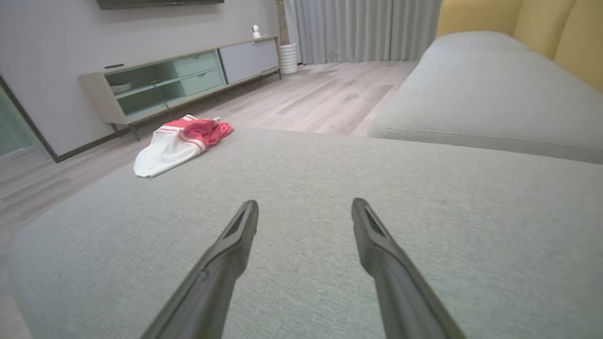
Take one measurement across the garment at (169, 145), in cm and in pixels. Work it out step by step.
Actual size: about 18.7 cm
Edge pixels: (134, 163), (220, 120)
Size in pixels = sqrt((220 - 134)^2 + (163 - 120)^2) = 96 px
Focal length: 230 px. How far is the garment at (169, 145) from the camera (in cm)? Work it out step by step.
Distance from the camera = focal length * actual size / size in pixels = 230 * 18.7 / 96 = 44.8 cm
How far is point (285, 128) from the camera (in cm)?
158.8
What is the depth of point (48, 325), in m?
0.228
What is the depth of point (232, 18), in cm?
258.1
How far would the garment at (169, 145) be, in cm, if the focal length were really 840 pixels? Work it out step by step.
Distance from the camera = focal length * actual size / size in pixels = 840 * 18.7 / 96 = 163.6 cm
